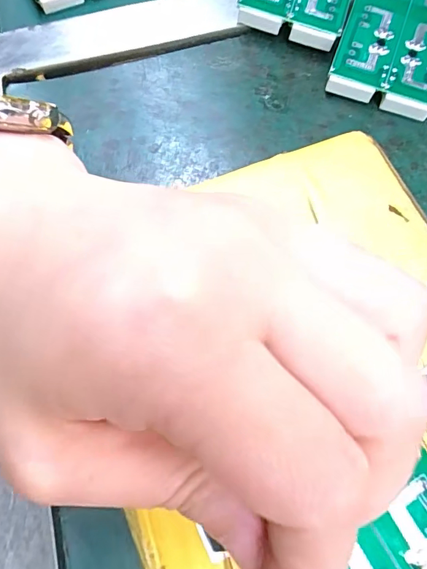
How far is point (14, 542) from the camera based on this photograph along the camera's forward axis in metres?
0.156

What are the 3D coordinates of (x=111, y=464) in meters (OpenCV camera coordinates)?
(-0.021, 0.037, 0.095)

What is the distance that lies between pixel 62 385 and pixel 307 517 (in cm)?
4.6

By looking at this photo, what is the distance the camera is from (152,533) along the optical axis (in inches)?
5.75

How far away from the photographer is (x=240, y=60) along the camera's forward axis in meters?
0.223

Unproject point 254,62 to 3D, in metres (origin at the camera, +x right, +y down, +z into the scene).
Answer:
(0.021, -0.115, 0.221)

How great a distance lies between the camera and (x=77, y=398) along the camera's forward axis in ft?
0.262

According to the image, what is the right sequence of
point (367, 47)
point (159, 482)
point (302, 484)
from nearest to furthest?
point (302, 484)
point (159, 482)
point (367, 47)

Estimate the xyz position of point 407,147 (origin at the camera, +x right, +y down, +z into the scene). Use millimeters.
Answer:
(93, -65, 207)

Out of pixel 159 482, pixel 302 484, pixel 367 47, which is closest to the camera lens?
pixel 302 484

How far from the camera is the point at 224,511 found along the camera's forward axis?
4.07 inches

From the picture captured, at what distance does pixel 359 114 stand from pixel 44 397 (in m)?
0.196

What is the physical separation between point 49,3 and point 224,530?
0.250 metres

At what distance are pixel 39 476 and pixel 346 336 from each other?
65mm

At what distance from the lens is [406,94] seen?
0.202 meters

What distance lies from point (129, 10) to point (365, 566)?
26.3 cm

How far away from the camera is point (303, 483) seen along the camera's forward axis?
0.076m

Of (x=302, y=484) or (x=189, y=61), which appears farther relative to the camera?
(x=189, y=61)

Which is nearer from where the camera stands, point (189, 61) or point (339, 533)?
point (339, 533)

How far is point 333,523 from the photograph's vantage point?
3.08 inches

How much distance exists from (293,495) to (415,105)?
19.2 cm

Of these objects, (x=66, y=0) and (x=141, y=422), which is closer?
(x=141, y=422)

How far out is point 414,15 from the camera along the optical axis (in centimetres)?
21.4
